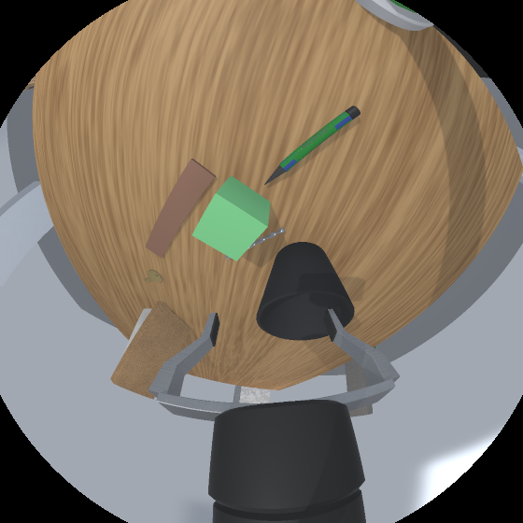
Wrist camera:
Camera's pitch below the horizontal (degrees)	47
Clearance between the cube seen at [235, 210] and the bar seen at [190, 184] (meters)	0.011
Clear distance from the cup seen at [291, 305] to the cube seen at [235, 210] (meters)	0.035
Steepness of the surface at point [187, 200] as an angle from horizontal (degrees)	0
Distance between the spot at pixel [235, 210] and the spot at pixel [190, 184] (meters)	0.067
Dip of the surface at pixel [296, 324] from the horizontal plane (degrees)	79
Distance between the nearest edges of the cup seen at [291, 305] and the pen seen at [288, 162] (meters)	0.069
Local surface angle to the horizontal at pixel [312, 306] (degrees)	79
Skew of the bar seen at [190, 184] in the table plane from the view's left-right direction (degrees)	47
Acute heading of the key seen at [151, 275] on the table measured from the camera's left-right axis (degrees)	29
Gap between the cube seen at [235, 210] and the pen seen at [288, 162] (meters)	0.012
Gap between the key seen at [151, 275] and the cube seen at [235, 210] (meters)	0.144
